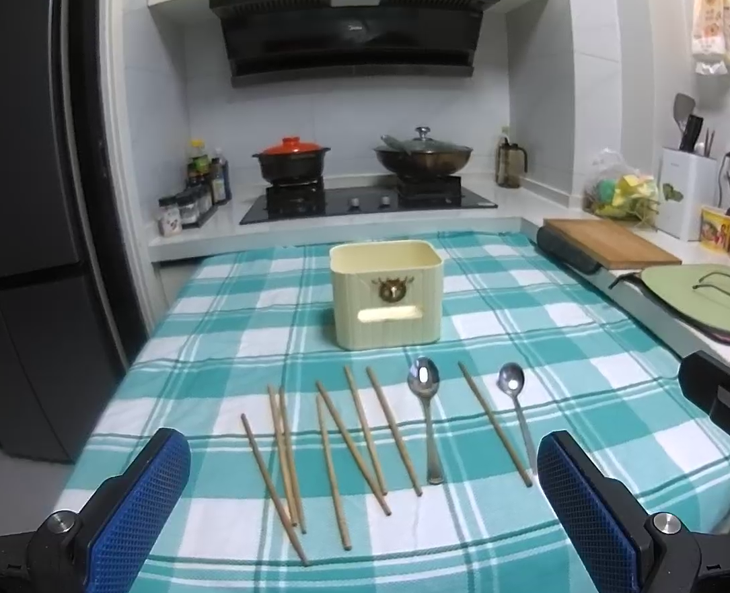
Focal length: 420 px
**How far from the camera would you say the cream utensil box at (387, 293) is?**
~57.7 centimeters.

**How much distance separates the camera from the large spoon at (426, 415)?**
~47.0 centimeters.

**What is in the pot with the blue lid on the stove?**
The pot's lid is orange-red, not blue; its contents are hidden.

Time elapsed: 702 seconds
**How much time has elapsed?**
702 seconds

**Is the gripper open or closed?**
The gripper is open.

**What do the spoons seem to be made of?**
Shiny metal

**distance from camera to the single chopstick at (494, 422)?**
~45.0 centimeters.

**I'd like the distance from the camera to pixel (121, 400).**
~50.6 centimeters.

